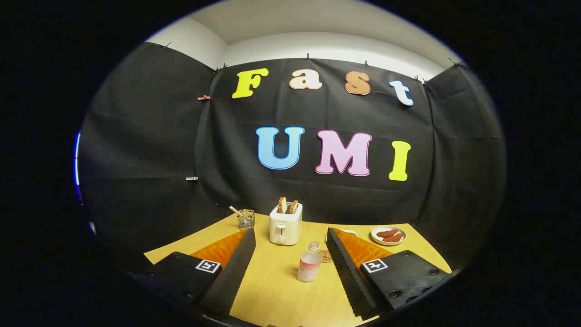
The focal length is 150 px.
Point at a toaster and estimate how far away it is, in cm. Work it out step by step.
Pixel: (285, 223)
Edge pixels: (269, 224), (301, 224)
Span in the image = 301 - 269 = 32 px
Real span ~ 12.3 cm
Distance = focal length * real span / span in the image = 150 * 12.3 / 32 = 57.7 cm
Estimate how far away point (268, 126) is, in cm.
94.4
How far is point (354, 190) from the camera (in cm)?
88.0
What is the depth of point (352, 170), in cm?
87.9
